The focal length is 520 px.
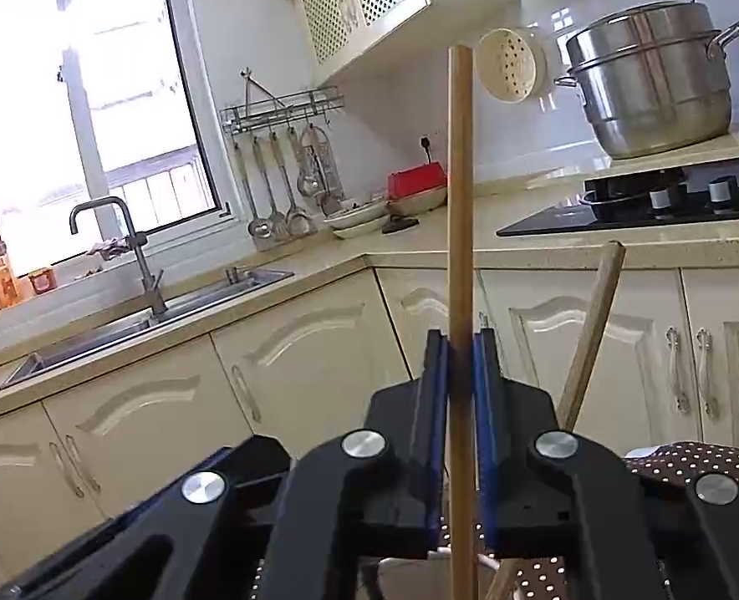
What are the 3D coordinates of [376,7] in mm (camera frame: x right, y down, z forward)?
(-4, -811, 1287)

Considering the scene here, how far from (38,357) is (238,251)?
0.771 metres

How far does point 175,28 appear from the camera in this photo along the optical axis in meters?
1.596

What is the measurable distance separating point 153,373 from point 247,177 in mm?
862

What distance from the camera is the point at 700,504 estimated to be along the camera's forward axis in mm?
63

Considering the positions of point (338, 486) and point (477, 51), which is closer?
point (338, 486)

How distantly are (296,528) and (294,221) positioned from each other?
1.738 m

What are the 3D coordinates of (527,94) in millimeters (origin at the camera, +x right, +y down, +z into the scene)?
(433, -570, 1305)

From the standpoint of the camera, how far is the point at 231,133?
1.651 m

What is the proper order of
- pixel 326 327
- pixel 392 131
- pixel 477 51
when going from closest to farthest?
pixel 326 327
pixel 477 51
pixel 392 131

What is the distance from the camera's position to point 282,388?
119.0 cm

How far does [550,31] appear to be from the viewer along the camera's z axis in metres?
1.181

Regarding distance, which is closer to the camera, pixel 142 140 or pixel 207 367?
pixel 207 367

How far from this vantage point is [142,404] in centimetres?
103.9

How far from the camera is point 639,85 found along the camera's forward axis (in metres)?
0.695

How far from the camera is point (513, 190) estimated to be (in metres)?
1.496

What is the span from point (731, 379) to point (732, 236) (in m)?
0.196

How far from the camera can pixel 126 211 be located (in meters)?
1.388

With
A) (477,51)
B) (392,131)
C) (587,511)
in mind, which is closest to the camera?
(587,511)

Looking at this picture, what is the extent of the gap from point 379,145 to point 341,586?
1936mm

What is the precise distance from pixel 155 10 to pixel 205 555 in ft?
6.636

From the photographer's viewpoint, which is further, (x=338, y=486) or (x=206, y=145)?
(x=206, y=145)

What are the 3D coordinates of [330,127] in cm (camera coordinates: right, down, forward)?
(-15.3, -62.0, 180.7)
